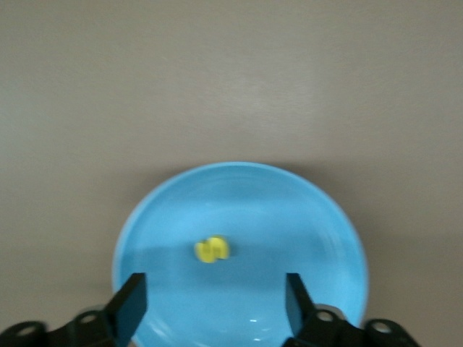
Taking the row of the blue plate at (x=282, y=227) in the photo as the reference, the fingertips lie below it.
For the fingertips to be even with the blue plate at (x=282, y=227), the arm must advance 0.066 m.
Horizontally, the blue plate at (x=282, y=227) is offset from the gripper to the right.
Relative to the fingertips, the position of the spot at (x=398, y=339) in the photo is lower.
